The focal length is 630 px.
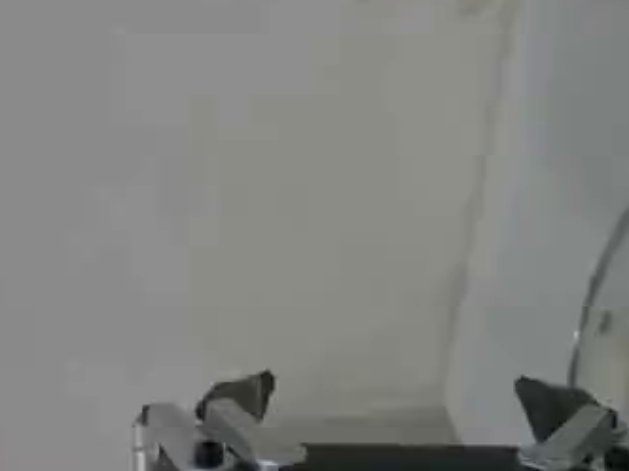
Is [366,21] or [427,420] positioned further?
[427,420]

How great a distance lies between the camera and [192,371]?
67.4 cm

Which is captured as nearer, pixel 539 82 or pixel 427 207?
pixel 539 82

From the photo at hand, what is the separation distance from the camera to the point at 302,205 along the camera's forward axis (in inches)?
25.40

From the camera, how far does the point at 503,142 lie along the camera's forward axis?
589mm

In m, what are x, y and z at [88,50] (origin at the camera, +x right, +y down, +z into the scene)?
(-0.214, -0.177, 0.613)

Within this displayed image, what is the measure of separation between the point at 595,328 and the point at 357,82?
34.6cm

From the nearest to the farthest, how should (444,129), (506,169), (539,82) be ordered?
(539,82) → (506,169) → (444,129)

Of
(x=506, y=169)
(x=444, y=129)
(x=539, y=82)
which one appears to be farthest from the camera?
(x=444, y=129)

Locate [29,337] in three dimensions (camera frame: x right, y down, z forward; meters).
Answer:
(-0.289, 0.105, 0.663)

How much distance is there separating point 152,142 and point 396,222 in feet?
0.85

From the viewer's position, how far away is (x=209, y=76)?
0.62m

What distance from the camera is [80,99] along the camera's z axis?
622mm

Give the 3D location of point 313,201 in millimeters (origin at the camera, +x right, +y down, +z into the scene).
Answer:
(1, -35, 645)

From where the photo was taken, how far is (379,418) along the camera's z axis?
0.69 m

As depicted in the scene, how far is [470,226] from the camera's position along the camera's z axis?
64.8cm

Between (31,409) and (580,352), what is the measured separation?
1.822ft

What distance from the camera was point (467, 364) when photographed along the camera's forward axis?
2.026 feet

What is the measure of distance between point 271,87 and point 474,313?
302mm

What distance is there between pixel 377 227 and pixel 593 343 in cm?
29.4

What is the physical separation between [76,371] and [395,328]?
1.102ft

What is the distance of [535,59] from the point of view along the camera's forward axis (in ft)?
1.73
